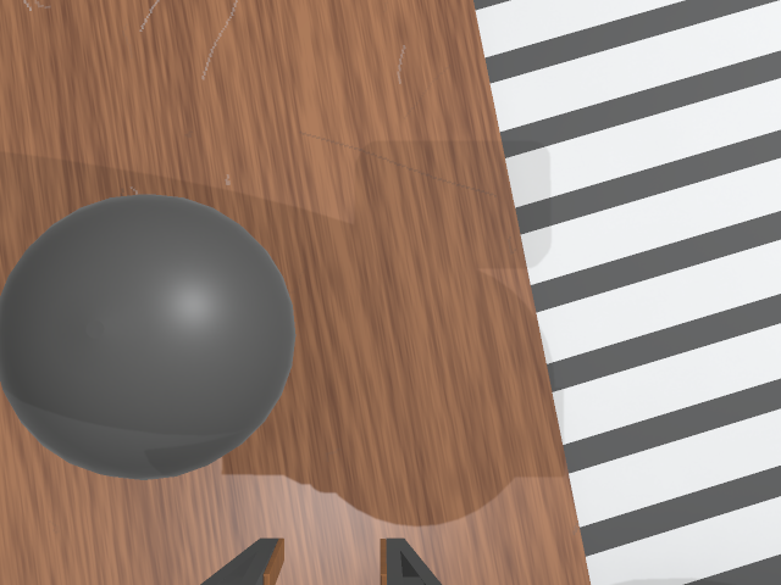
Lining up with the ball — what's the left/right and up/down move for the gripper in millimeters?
left: 35 mm / up: 47 mm

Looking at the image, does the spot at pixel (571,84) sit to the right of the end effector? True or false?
true

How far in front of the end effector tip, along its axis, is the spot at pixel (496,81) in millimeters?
55 mm

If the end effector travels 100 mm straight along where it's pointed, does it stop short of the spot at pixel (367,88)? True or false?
false

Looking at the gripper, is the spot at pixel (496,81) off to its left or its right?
right

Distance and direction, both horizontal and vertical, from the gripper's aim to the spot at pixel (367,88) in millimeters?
right: 7 mm / up: 117 mm

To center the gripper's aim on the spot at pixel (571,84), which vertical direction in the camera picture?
up

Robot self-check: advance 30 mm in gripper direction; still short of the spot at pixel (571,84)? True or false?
true

